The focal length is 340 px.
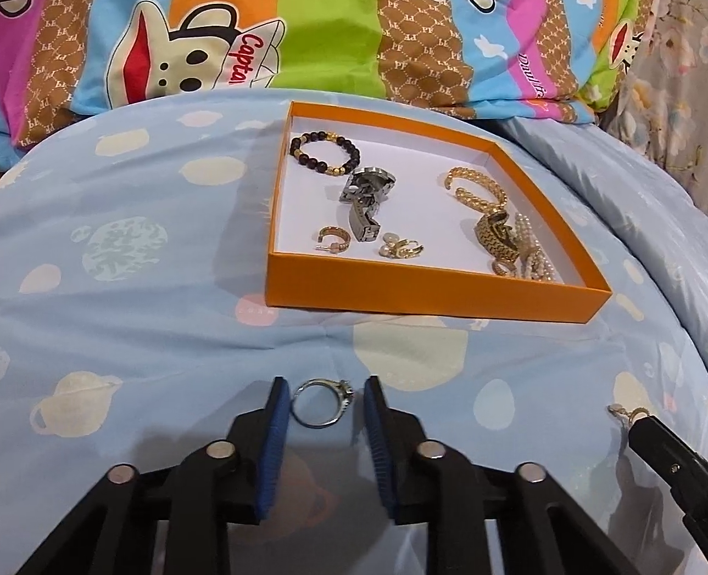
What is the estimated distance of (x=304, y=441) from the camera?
11.2 cm

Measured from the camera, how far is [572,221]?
29.9cm

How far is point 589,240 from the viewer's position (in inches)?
11.08

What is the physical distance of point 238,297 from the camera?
0.482 feet

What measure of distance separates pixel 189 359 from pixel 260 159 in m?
0.169

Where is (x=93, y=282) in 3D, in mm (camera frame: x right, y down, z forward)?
(-129, -4, 131)

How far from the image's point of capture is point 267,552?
0.267 ft

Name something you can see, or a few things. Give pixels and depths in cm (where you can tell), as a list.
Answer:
- bed (132, 299): 13.2 cm
- orange box (434, 293): 15.1 cm
- dark beaded bracelet (324, 153)
- silver watch (366, 197): 21.0 cm
- gold chain bracelet (481, 189)
- silver ring (322, 402)

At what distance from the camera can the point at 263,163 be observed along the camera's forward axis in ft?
0.754

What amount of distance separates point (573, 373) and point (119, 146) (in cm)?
37.1

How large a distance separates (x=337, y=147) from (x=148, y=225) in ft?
0.563

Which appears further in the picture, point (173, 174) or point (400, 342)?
point (173, 174)

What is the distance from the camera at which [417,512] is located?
0.210 ft

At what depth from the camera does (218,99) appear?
309 mm

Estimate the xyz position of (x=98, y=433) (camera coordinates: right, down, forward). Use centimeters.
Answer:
(-9.4, 5.4, 9.0)

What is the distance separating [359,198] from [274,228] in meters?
0.083

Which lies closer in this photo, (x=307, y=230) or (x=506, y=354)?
(x=506, y=354)
